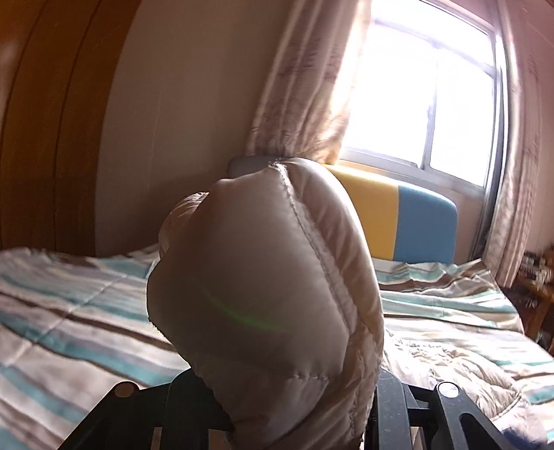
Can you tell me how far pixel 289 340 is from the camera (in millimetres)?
60

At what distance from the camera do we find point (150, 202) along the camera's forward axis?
1488mm

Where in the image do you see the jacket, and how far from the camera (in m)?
[260, 277], 0.062 m

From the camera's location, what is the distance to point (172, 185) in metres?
1.461

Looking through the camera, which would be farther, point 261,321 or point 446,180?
point 446,180

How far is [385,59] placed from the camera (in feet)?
4.254

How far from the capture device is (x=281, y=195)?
7.0 cm

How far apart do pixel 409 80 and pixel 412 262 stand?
43.20 inches

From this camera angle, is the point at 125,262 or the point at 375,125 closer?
the point at 125,262

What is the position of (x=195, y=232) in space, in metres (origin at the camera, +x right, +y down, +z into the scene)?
(-0.021, 0.002, 0.066)

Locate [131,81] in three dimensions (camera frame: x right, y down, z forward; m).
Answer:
(-0.936, -0.957, 1.374)

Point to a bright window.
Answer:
(425, 95)

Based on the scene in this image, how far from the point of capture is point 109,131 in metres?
1.441

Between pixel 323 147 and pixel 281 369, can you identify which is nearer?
pixel 281 369

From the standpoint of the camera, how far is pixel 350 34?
1070 mm

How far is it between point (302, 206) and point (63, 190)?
1638 millimetres

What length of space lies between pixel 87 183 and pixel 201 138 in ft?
2.602

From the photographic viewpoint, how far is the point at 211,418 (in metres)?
0.057

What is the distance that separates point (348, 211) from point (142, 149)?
1677 mm

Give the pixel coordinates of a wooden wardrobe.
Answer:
(4, 117)
